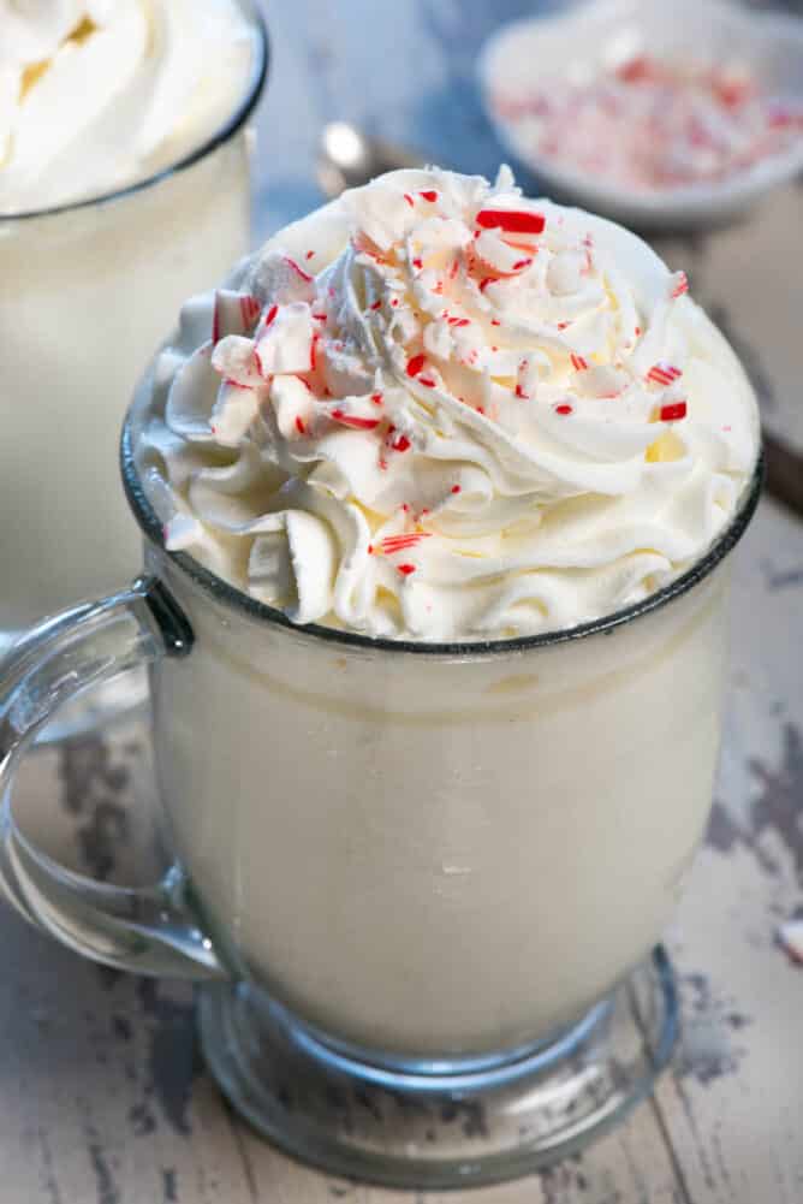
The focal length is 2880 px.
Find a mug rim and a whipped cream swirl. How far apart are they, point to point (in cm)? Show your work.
Mug rim: pixel (424, 648), depth ~ 35.9 cm
Whipped cream swirl: pixel (447, 419), depth ~ 36.6 cm
Difference across the image ~ 2.9 cm
Depth difference = 36.6 - 35.9 = 0.7 cm
Total distance = sqrt(difference across the image**2 + depth difference**2) = sqrt(2.9**2 + 0.7**2) = 3.0 cm
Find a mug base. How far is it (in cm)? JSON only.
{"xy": [441, 1097], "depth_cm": 44.4}
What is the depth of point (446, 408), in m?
0.365
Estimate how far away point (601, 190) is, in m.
0.623
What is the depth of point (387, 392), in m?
0.366
